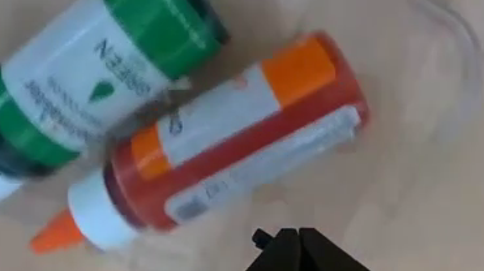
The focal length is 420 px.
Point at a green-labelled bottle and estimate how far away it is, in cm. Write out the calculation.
Pixel: (82, 64)
Edges: (17, 51), (92, 141)
Apparent span = sqrt((92 - 17)^2 + (141 - 51)^2) = 117 px
Real span ≈ 3.3 cm
Depth = focal length * real span / apparent span = 420 * 3.3 / 117 = 11.8 cm
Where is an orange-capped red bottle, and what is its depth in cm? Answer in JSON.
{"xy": [227, 141], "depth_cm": 12.5}
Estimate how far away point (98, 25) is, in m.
0.115
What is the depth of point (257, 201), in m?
0.175
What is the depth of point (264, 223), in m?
0.178
